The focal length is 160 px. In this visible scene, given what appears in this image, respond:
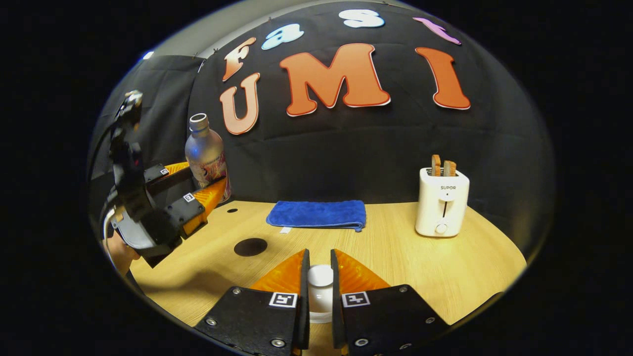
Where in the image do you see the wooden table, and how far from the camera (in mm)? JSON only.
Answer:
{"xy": [420, 267], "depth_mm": 204}

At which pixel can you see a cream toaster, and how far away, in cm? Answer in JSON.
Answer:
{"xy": [441, 202], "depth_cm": 25.3}

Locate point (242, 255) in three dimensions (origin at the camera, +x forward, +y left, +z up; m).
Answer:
(0.314, 0.184, -0.202)

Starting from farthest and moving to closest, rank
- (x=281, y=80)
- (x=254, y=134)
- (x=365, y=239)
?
(x=254, y=134) > (x=281, y=80) > (x=365, y=239)

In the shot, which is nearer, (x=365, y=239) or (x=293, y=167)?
(x=365, y=239)

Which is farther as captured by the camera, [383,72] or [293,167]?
[293,167]

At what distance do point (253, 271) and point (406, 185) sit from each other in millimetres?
532

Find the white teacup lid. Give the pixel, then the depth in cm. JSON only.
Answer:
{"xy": [320, 277], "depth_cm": 10.2}

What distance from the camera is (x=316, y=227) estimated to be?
0.447 meters

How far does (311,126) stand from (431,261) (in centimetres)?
56.3

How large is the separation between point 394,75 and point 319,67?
0.261 m

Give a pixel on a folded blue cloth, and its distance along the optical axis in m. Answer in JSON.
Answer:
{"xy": [316, 213], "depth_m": 0.506}

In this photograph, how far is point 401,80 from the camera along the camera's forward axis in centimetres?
34.3

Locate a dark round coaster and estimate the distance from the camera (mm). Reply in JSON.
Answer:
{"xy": [250, 246], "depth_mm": 356}

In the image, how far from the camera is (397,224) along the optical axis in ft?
1.271

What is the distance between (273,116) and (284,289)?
0.630 m

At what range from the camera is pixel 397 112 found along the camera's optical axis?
0.403m

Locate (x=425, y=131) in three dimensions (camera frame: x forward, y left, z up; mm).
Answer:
(390, -343, 184)

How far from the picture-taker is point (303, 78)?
0.455 meters

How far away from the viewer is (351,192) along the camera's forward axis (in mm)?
564

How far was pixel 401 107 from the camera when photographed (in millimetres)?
389

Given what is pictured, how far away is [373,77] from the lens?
1.232 feet
